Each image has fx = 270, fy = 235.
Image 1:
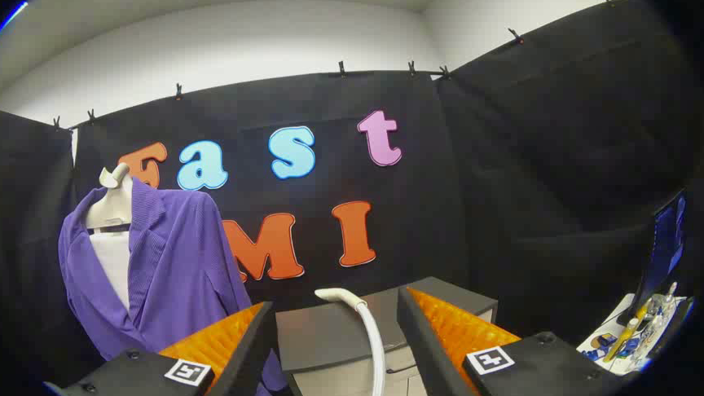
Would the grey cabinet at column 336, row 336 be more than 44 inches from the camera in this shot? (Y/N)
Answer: N.
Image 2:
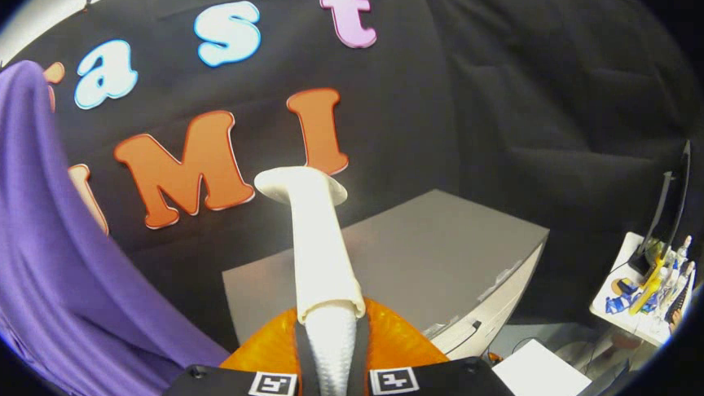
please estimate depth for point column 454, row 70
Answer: Seen from the camera, point column 454, row 70 lies at a depth of 39.8 inches.
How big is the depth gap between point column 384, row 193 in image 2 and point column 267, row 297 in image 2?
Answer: With point column 267, row 297 in image 2 set to zero depth, point column 384, row 193 in image 2 sits at 27.1 inches.
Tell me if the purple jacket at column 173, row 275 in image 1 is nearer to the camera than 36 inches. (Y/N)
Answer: Y.
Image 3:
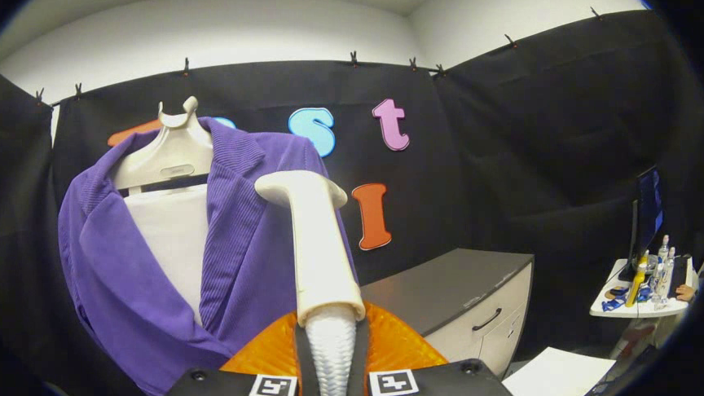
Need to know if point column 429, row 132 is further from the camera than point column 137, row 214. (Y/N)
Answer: Y.
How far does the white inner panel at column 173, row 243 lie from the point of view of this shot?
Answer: The distance between the camera and the white inner panel at column 173, row 243 comes out to 11.7 inches.
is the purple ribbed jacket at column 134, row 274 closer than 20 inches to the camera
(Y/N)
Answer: Y.
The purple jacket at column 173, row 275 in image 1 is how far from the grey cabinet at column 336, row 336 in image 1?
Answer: The 3D distance between the grey cabinet at column 336, row 336 in image 1 and the purple jacket at column 173, row 275 in image 1 comes to 16.2 inches.
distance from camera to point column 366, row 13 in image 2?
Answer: From the lens, point column 366, row 13 in image 2 is about 31.1 inches away.
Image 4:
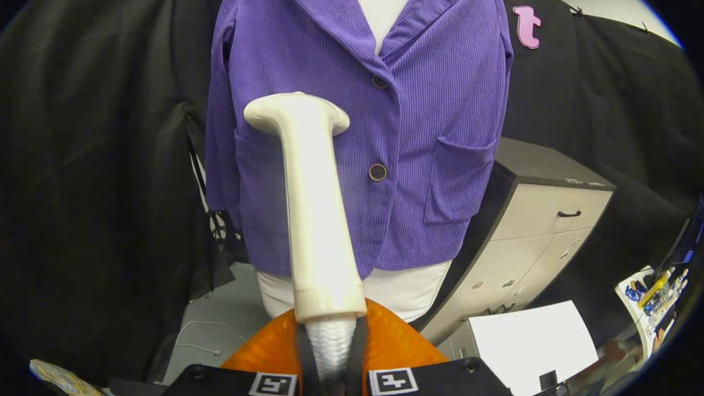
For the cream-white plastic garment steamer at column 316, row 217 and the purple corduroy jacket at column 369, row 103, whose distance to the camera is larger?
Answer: Of the cream-white plastic garment steamer at column 316, row 217 and the purple corduroy jacket at column 369, row 103, the more distant from the viewpoint is the purple corduroy jacket.
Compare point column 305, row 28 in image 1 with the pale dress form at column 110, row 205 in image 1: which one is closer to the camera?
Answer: Of the pale dress form at column 110, row 205 in image 1 and point column 305, row 28 in image 1, the one nearer the lens is the pale dress form at column 110, row 205 in image 1.
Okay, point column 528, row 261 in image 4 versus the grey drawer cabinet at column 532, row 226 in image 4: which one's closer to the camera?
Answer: Out of point column 528, row 261 in image 4 and the grey drawer cabinet at column 532, row 226 in image 4, closest to the camera is the grey drawer cabinet at column 532, row 226 in image 4.
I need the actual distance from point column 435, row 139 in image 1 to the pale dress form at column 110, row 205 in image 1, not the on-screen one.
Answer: Going straight from point column 435, row 139 in image 1 to the pale dress form at column 110, row 205 in image 1 covers 56.8 inches.
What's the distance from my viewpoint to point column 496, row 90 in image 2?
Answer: From where the picture was taken, point column 496, row 90 in image 2 is about 36.5 inches away.
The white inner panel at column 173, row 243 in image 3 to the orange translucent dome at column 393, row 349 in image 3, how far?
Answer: The real-world distance between the white inner panel at column 173, row 243 in image 3 and the orange translucent dome at column 393, row 349 in image 3 is approximately 13.0 inches.
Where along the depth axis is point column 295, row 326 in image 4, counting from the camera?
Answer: Relative to the camera, point column 295, row 326 in image 4 sits at a depth of 4.3 inches.
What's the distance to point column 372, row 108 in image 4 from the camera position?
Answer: Point column 372, row 108 in image 4 appears at a camera distance of 12.6 inches.
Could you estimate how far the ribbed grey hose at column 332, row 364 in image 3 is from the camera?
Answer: Seen from the camera, the ribbed grey hose at column 332, row 364 in image 3 lies at a depth of 3.3 inches.
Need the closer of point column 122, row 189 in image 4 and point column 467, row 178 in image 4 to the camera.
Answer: Of point column 467, row 178 in image 4 and point column 122, row 189 in image 4, the one nearer the lens is point column 467, row 178 in image 4.
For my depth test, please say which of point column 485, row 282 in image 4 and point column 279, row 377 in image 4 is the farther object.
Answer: Comparing point column 279, row 377 in image 4 and point column 485, row 282 in image 4, the more distant object is point column 485, row 282 in image 4.
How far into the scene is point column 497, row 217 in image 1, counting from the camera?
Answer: Along the camera's viewing axis, point column 497, row 217 in image 1 is 49.1 inches out.
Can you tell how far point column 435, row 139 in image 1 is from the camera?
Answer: From where the picture was taken, point column 435, row 139 in image 1 is about 54.6 inches away.
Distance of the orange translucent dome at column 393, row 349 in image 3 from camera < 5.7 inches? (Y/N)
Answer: Y.
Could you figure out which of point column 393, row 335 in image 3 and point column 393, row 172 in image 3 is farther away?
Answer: Between point column 393, row 335 in image 3 and point column 393, row 172 in image 3, the one lying at greater depth is point column 393, row 172 in image 3.
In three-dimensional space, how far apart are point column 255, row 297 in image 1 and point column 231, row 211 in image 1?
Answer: Taking depth into account, point column 255, row 297 in image 1 and point column 231, row 211 in image 1 are 18.0 inches apart.
